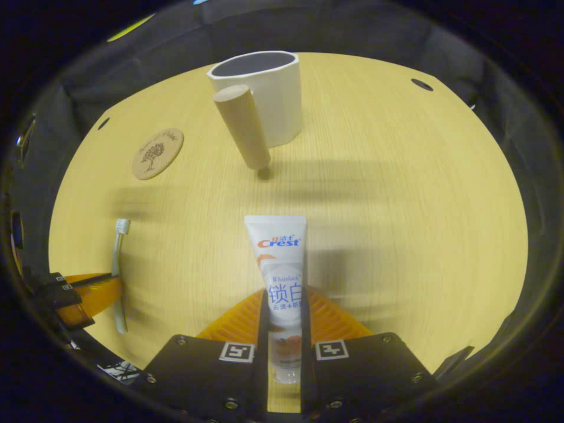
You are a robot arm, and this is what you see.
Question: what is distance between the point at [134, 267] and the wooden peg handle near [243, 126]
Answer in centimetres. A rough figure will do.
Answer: 20

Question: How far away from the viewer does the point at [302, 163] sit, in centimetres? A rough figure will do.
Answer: 18

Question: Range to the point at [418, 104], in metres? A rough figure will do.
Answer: 0.20

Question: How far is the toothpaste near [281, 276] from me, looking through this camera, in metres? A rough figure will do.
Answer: 0.12

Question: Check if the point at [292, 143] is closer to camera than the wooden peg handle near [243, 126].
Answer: No

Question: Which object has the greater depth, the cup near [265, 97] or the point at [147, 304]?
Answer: point at [147, 304]

